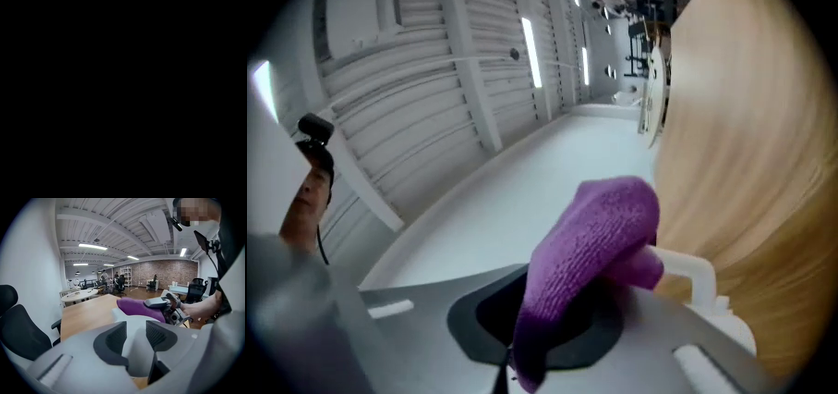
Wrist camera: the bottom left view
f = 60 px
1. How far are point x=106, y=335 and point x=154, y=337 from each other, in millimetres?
Best guess: 79 mm.
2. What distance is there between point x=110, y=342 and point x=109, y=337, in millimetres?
About 9 mm apart.
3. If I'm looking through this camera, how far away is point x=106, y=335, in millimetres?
It's 64 mm away.
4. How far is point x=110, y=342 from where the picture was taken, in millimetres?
I'd say 65 mm.
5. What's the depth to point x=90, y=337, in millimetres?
Somewhere near 58 mm.
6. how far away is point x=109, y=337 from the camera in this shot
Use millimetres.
Close to 67 mm.
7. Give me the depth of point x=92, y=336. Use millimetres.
Estimated at 61 mm.
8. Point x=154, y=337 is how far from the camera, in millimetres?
Maybe 79 mm.
